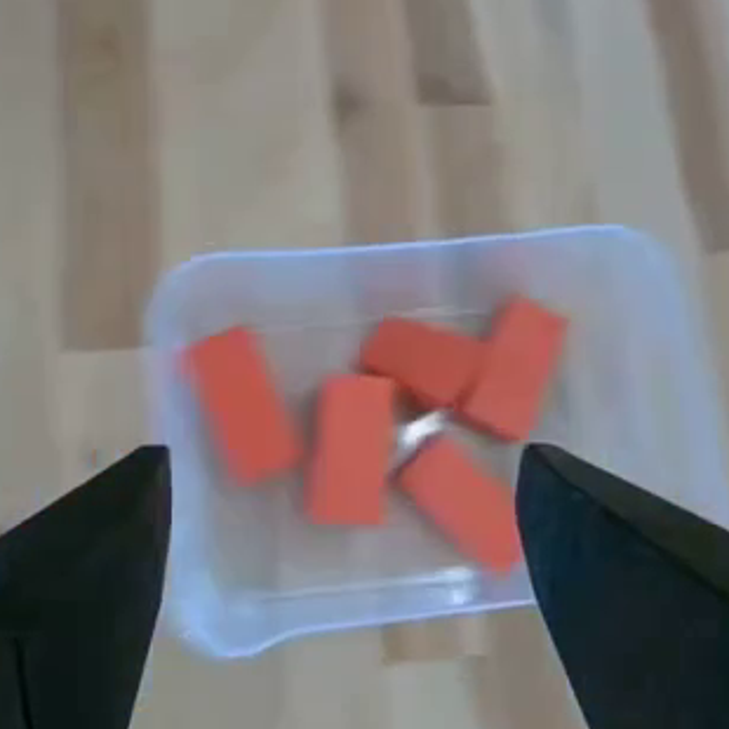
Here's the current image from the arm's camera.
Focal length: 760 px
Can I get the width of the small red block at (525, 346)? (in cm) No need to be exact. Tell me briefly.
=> Side to side, the width of the small red block at (525, 346) is about 3 centimetres.
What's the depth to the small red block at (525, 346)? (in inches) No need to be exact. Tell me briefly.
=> Measured from the camera, the small red block at (525, 346) is 13 inches away.
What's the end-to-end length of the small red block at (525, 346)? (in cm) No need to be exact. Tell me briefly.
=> A ruler laid along the small red block at (525, 346) would read about 6 centimetres.
